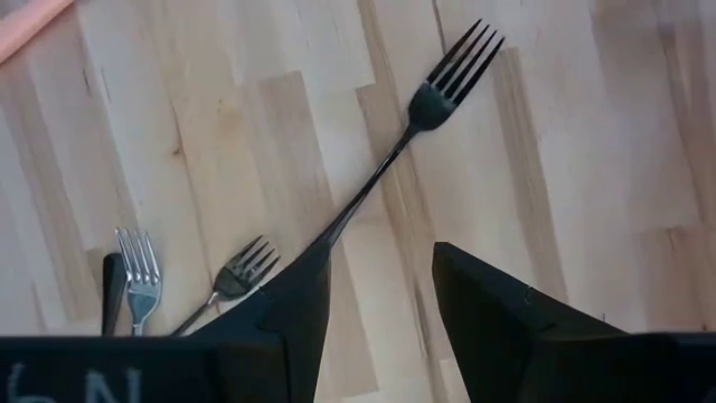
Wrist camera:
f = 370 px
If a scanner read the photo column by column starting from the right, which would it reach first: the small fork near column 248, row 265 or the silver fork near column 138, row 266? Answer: The small fork
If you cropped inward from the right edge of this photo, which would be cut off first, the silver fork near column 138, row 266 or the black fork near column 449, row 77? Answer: The black fork
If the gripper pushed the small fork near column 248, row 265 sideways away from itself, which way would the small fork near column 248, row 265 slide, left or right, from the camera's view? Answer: Left
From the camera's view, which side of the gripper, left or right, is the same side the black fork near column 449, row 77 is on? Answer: Right
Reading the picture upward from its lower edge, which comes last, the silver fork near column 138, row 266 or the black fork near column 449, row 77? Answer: The black fork
